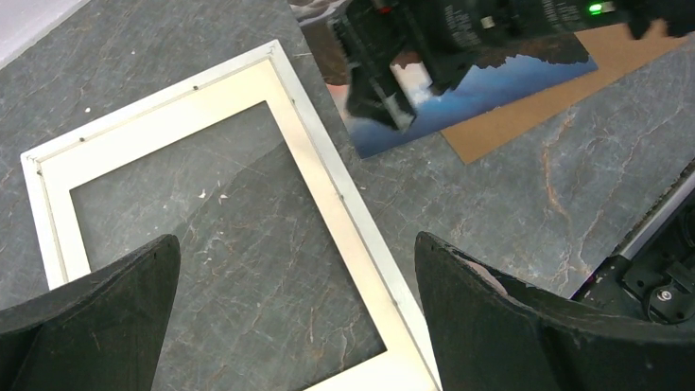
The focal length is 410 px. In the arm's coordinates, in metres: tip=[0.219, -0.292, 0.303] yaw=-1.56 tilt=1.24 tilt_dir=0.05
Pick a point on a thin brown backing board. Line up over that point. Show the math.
Thin brown backing board: at (478, 134)
Where the gripper would land: (331, 308)
Gap right in the image ~ 0.173 m
Gap up in the image ~ 0.185 m
Image right, in the arm's axes = (cos(yaw), sin(yaw)) = (cos(-1.56), sin(-1.56)) = (0.011, -1.000)
Image up, in the arm's axes = (-sin(yaw), cos(yaw)) = (1.000, 0.011)
Move = gap right * image right + gap up * image up = 0.173 * (0.011, -1.000) + 0.185 * (1.000, 0.011) = (0.187, -0.171) m
New position = tip + move = (0.219, -0.292) + (0.187, -0.171) = (0.406, -0.463) m
Distance to move = sqrt(0.187**2 + (-0.171)**2) = 0.253 m
Lined up already (within 0.02 m)? 0.253 >= 0.02, so no
